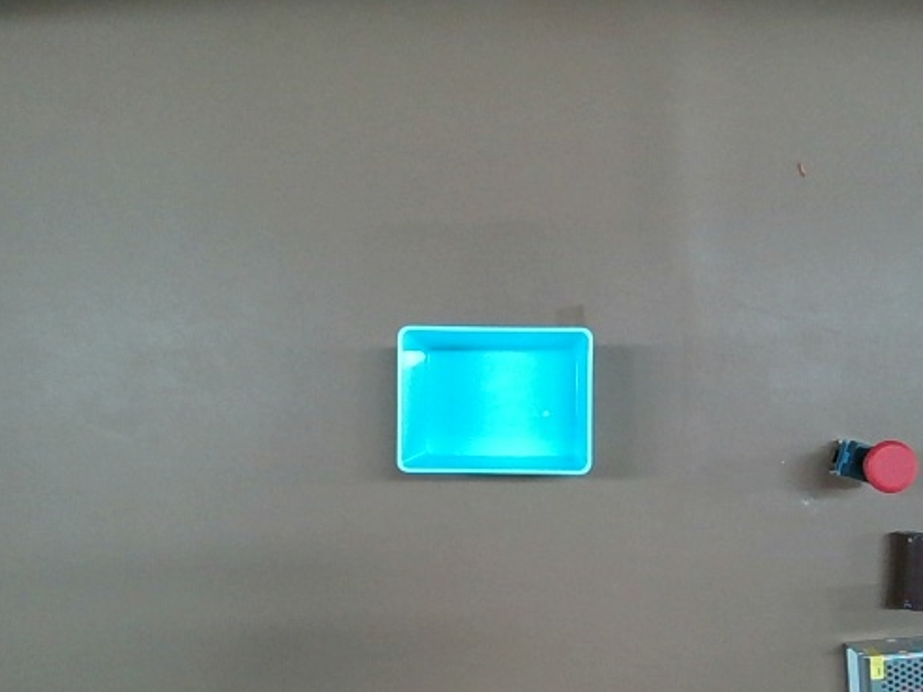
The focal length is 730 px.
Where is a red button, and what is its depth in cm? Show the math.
Location: (892, 466)
Edge pixels: (863, 466), (918, 466)
Apparent size = 918 − 863 = 55 px
True size ≈ 4.2 cm
Depth = focal length × true size / apparent size = 730 × 4.2 / 55 = 55.7 cm
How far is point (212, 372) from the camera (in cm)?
61.0
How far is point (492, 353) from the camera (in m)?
0.611
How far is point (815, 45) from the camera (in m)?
0.591
